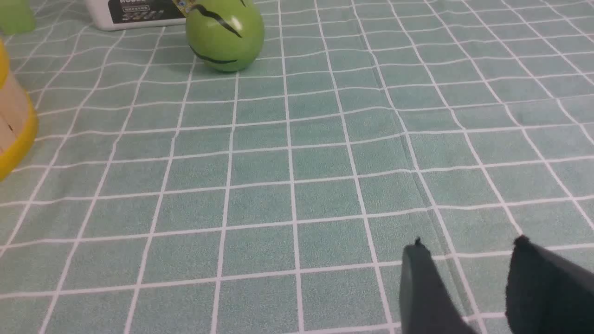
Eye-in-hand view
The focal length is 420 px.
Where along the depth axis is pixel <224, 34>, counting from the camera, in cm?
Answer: 39.0
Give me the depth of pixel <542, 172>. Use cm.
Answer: 30.8
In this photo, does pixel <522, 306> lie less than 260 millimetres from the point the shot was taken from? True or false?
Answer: True
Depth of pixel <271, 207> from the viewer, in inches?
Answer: 11.6
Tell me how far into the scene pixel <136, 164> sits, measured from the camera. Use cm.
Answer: 33.3
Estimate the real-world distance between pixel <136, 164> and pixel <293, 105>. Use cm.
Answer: 14.5
